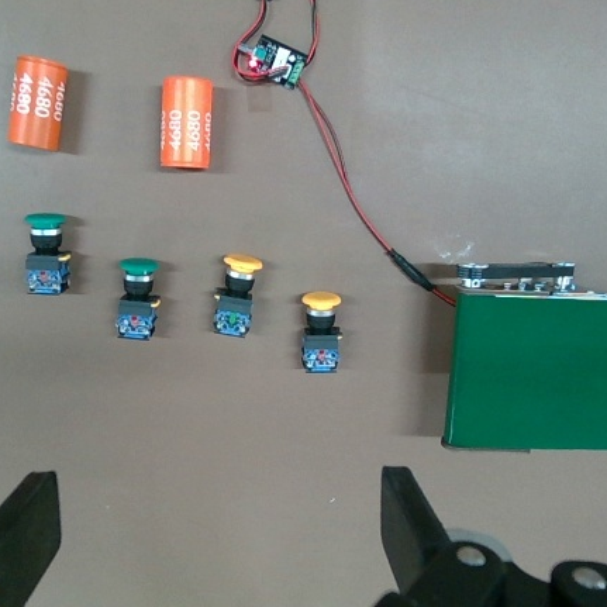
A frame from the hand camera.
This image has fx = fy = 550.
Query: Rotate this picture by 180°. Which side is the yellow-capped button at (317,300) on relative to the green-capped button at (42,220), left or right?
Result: left
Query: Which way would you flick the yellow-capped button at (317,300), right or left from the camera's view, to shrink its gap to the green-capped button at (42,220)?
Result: left
